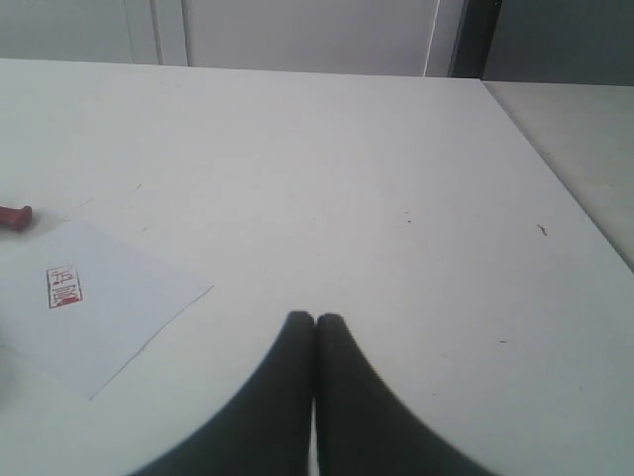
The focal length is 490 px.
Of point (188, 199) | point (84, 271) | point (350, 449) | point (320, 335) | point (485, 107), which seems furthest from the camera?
point (485, 107)

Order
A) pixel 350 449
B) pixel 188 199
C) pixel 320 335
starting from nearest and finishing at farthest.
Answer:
pixel 350 449 → pixel 320 335 → pixel 188 199

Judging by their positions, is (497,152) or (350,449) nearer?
(350,449)

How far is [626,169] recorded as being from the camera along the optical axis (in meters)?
0.51

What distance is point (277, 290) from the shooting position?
349 mm

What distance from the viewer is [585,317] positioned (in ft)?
1.10

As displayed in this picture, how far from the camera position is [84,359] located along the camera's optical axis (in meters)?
0.30

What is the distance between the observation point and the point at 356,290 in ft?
1.15

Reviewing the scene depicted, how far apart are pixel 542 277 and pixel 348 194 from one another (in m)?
0.17

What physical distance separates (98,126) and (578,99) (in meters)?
0.59

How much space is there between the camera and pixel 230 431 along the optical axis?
0.224ft

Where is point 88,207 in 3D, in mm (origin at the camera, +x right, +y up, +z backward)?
(-194, 7, -422)

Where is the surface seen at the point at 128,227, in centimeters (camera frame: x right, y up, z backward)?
(-15.3, -1.0, -40.2)

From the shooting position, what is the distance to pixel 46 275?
0.36m

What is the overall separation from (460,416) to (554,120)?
443mm

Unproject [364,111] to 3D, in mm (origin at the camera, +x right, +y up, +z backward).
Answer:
(59, 125, -588)

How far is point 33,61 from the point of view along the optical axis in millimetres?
690

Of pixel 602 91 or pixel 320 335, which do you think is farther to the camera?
pixel 602 91

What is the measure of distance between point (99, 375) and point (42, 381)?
0.106 feet

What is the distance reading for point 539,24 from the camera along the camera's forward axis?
2.528ft

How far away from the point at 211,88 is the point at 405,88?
25.4 cm

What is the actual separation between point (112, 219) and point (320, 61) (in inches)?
19.48

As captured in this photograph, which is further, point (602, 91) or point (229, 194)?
point (602, 91)
